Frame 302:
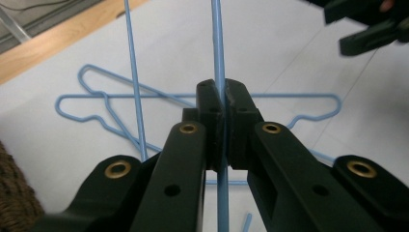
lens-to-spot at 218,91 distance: 11 centimeters
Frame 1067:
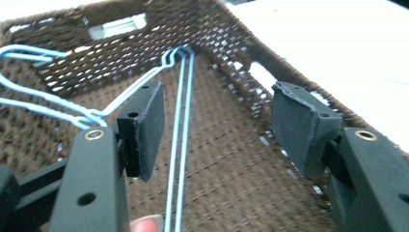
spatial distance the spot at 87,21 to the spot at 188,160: 22 centimeters
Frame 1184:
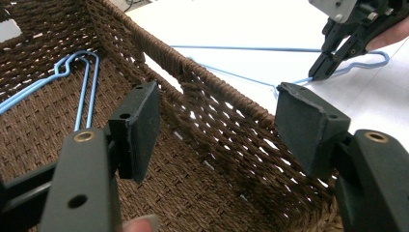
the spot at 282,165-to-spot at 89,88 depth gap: 17 centimeters
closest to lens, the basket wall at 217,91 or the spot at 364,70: the basket wall at 217,91
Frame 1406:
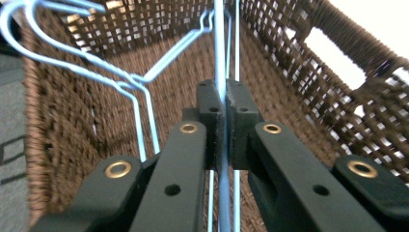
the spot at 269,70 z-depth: 29 centimeters
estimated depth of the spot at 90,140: 21 centimeters
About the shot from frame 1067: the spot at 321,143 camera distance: 8 centimeters
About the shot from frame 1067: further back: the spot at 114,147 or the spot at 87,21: the spot at 87,21
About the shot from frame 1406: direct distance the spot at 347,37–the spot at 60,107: 25 centimeters
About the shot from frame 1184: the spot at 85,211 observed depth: 5 centimeters
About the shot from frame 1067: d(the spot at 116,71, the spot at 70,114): 10 centimeters
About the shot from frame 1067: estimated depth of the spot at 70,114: 30 centimeters
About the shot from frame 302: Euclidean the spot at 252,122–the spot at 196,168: 3 centimeters
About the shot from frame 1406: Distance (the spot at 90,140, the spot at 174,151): 17 centimeters
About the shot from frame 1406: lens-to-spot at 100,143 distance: 23 centimeters
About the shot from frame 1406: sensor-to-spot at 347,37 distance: 19 centimeters
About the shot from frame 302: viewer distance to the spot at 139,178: 6 centimeters
